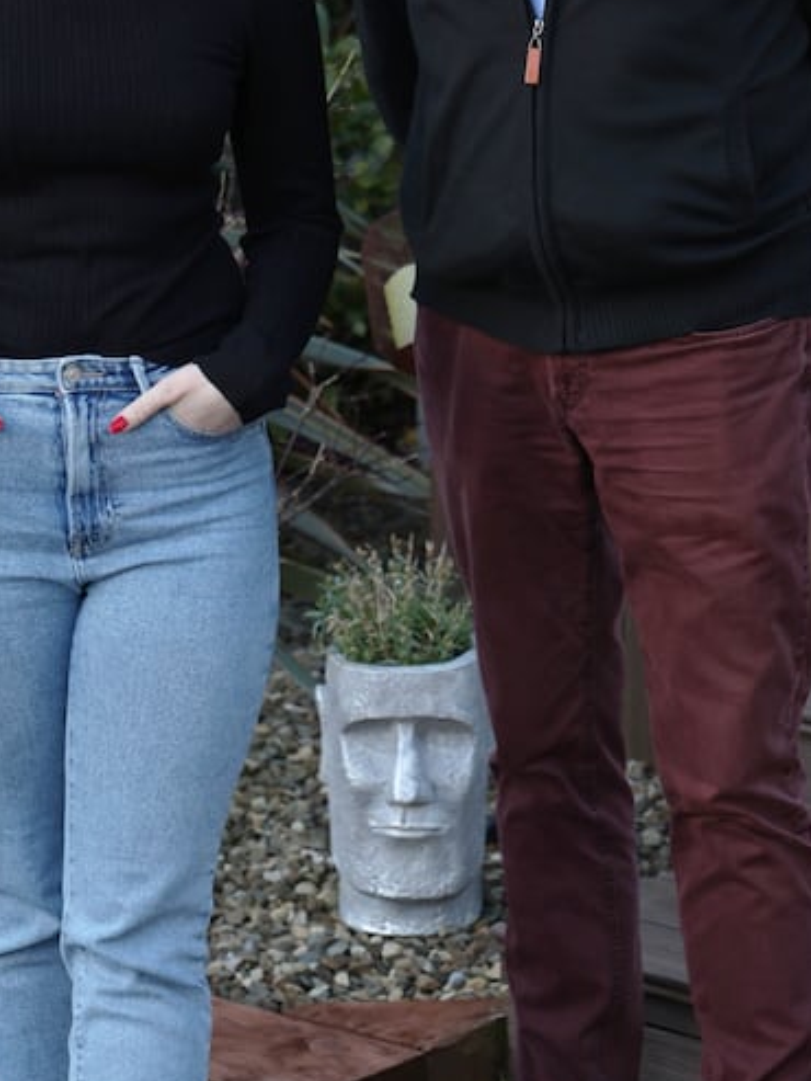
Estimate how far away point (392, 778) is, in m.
3.801
